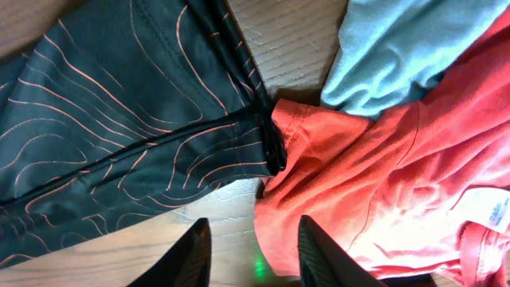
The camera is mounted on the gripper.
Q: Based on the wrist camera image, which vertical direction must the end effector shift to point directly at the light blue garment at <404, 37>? Up
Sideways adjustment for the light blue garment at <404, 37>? Right: 7.6 centimetres
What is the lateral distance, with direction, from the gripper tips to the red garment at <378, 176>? Right: 8.0 centimetres
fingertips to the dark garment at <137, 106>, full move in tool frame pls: Left: 7.4 centimetres, up: 2.3 centimetres, forward: 8.8 centimetres
